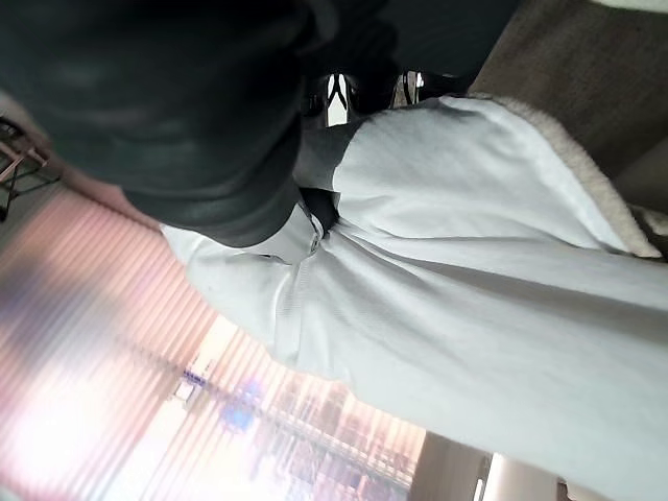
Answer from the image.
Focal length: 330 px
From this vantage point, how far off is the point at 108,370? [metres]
1.385

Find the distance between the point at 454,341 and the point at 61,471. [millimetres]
1611

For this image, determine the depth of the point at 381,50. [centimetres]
8.1

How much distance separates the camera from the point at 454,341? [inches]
3.7

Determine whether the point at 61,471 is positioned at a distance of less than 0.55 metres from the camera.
no

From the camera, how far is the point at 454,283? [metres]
0.094

